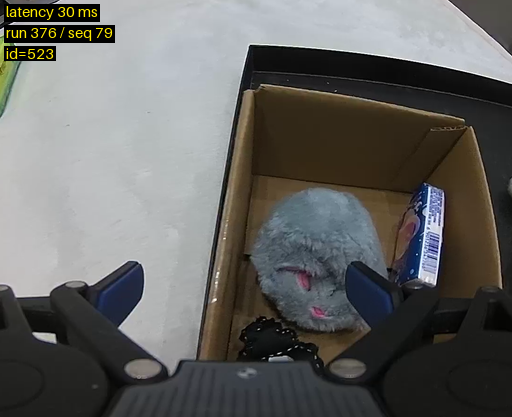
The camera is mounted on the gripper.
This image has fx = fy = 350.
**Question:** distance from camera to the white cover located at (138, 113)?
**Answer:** 33.3 cm

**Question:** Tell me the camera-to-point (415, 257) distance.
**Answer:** 19.7 cm

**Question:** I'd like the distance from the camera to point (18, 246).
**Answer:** 26.5 cm

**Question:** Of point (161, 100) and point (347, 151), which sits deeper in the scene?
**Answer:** Point (161, 100)

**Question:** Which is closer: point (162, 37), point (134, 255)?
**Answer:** Point (134, 255)

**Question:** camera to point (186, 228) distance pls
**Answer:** 27.3 cm

